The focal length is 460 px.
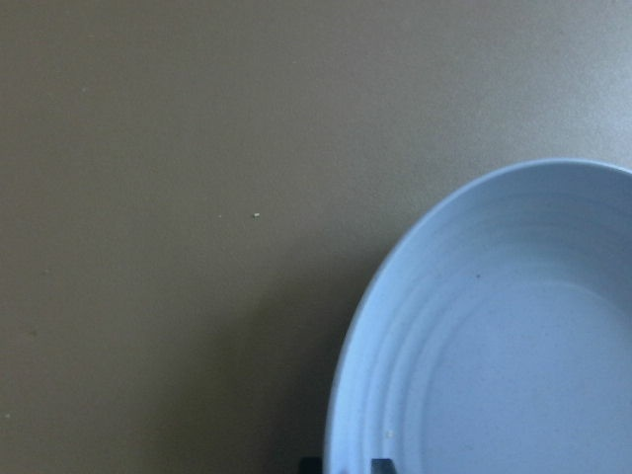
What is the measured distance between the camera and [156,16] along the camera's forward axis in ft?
0.596

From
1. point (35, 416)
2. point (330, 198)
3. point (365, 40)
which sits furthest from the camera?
point (365, 40)

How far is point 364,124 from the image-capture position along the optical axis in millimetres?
197

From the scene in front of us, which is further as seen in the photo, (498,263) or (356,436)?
(498,263)

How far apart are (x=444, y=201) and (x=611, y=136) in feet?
0.437

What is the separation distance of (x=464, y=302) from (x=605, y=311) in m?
0.072

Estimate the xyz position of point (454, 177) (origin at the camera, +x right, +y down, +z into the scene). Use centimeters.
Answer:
(6.1, -2.8, 20.3)

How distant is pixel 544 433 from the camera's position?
0.184 meters

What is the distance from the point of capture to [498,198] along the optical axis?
18.2 cm

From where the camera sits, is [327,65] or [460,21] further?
[460,21]

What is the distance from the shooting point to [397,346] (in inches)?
6.61

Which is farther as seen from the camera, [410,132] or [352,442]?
[410,132]

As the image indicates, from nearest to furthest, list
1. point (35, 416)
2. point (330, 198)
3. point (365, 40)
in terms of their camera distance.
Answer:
point (35, 416) < point (330, 198) < point (365, 40)

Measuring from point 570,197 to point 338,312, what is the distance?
4.30 inches

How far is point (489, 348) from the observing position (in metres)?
0.185

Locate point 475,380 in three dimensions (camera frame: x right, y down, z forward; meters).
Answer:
(0.063, 0.055, 0.181)

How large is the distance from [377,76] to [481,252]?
0.089 meters

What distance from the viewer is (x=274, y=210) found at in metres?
0.177

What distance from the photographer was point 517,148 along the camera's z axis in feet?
0.711

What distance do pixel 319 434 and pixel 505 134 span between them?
0.157 metres

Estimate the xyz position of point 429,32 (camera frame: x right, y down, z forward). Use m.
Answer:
(0.053, -0.099, 0.218)

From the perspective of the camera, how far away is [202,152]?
0.572 feet

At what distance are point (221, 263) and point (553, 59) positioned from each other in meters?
0.199
